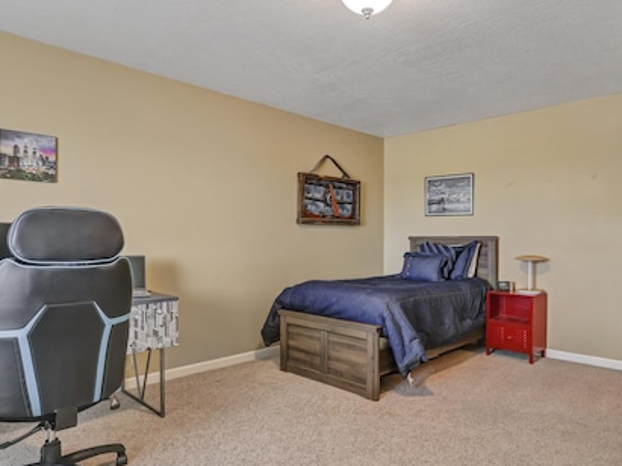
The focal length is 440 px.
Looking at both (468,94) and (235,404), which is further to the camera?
(468,94)

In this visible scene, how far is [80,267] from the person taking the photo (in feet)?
5.96

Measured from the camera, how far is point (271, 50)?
3.16 meters

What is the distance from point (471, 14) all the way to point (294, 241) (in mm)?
2684

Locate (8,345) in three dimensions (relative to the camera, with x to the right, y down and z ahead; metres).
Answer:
(-1.10, 0.42, 1.69)

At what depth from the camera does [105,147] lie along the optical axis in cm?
342

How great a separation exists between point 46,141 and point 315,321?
2240mm

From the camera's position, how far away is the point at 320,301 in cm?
356

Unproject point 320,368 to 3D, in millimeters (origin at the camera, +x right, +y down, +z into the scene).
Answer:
(80, 1082, 3444)

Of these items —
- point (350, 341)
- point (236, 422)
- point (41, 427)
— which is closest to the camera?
point (41, 427)

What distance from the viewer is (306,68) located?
3456 mm

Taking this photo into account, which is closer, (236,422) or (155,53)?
(236,422)

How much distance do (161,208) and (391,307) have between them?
198 cm

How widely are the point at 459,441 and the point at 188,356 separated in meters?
2.34

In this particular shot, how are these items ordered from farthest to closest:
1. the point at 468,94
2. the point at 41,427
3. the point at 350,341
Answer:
1. the point at 468,94
2. the point at 350,341
3. the point at 41,427

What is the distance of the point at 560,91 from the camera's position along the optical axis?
3.73 metres

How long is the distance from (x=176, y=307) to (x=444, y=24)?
2.44m

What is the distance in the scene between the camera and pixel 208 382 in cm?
355

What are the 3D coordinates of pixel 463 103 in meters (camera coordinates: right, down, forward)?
(1.46, -1.21, 4.17)

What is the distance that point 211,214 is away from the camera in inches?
156

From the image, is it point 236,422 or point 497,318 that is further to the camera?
point 497,318

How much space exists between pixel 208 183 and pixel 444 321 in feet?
7.68

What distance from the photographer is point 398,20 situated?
2.69m
